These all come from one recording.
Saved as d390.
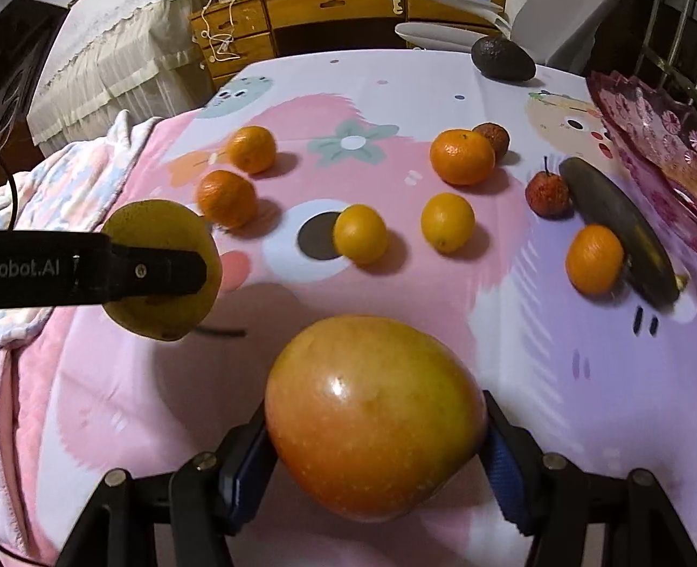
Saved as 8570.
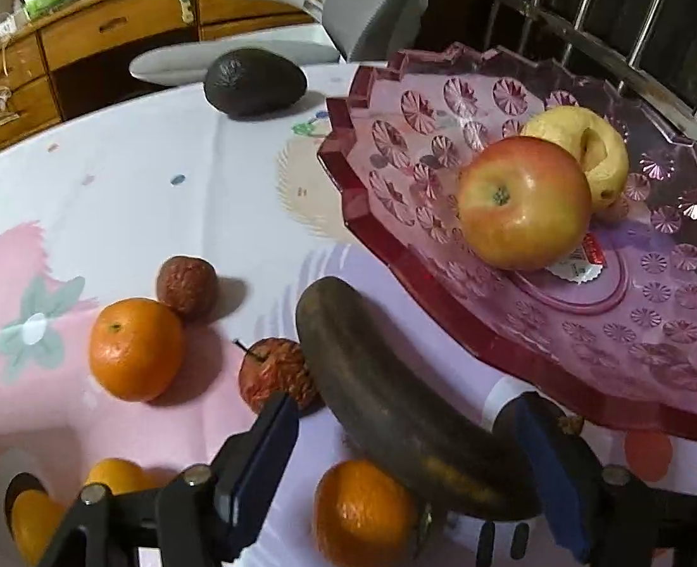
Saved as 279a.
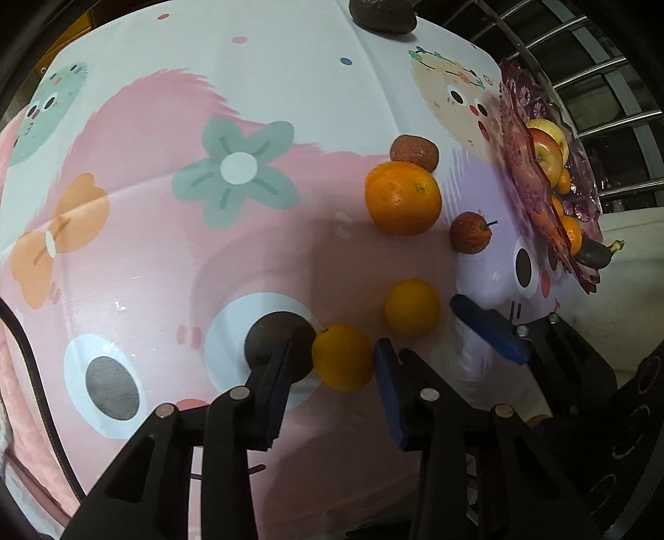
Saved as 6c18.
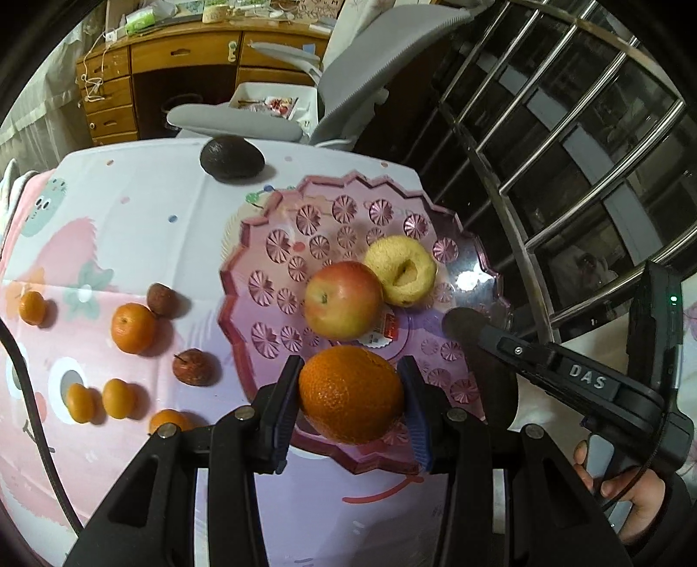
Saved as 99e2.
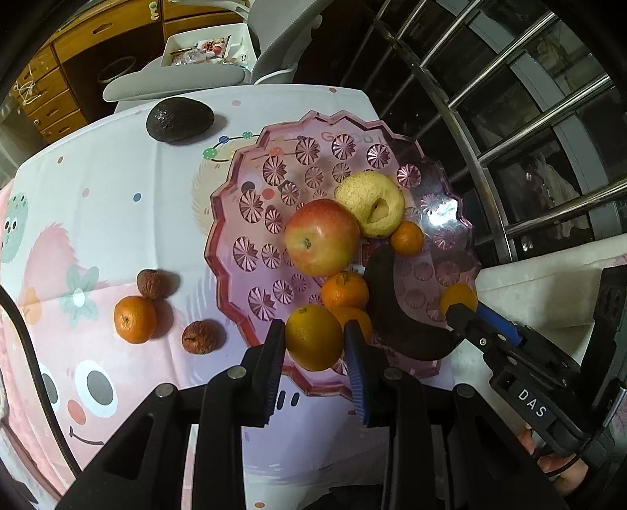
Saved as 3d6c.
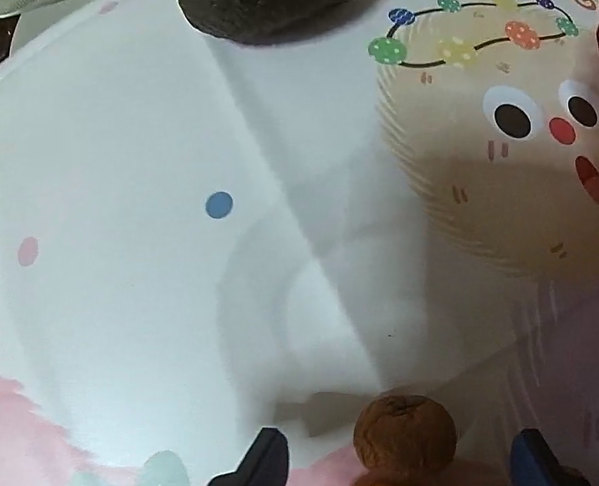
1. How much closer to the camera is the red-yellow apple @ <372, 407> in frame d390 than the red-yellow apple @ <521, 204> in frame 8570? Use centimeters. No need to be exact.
9
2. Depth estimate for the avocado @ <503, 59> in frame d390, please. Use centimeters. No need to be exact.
28
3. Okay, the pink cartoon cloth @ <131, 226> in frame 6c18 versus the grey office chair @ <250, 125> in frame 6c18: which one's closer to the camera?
pink cartoon cloth
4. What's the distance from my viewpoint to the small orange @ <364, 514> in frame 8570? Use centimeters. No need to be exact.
10
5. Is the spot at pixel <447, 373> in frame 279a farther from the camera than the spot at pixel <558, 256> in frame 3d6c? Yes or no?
yes
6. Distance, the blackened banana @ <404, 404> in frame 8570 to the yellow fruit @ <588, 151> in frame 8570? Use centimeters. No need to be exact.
18
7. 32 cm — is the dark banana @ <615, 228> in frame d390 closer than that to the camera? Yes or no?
yes
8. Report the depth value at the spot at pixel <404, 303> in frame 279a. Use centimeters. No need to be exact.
13
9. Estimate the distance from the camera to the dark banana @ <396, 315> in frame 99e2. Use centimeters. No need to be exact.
21
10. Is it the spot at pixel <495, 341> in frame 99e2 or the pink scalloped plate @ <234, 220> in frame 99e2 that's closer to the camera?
spot at pixel <495, 341> in frame 99e2
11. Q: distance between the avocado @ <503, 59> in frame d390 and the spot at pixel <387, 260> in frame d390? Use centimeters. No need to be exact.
30
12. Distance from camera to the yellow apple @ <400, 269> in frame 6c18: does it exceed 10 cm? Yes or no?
yes
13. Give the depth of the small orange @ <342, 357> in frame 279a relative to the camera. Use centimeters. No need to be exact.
12
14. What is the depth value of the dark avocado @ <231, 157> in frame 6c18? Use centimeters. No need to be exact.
26
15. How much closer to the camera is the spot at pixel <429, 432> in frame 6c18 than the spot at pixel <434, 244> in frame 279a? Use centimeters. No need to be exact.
10
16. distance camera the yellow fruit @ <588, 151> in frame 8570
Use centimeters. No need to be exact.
18
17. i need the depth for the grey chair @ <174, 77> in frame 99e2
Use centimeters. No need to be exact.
25
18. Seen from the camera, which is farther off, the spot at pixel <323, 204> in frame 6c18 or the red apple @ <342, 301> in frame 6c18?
spot at pixel <323, 204> in frame 6c18
